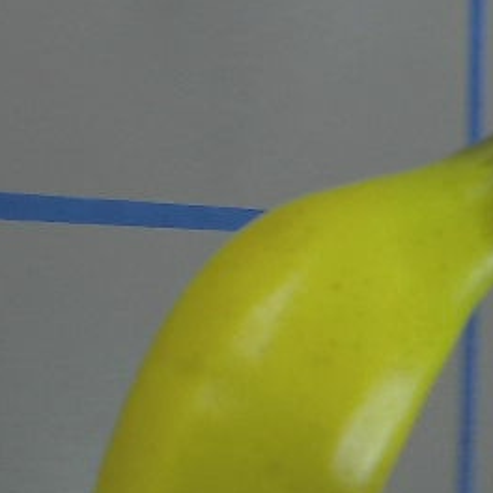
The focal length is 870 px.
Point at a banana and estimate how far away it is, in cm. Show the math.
Position in the image: (290, 366)
Opposite edges: (220, 251), (422, 405)
Apparent size = √((422 − 220)² + (405 − 251)²) = 254 px
Real size ≈ 3.5 cm
Depth = focal length × real size ÷ apparent size = 870 × 3.5 ÷ 254 = 12.0 cm
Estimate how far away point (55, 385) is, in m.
0.33
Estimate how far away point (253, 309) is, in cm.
11.8
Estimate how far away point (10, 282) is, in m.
0.32
